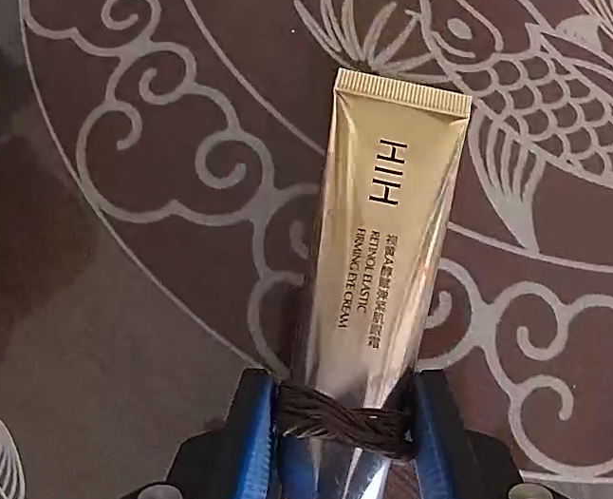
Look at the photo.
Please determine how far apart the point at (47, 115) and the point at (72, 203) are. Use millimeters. 29
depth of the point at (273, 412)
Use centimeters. 11.1
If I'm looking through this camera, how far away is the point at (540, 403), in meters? 0.127
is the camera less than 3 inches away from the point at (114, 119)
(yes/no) No
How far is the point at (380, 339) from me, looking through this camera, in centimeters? 11.7
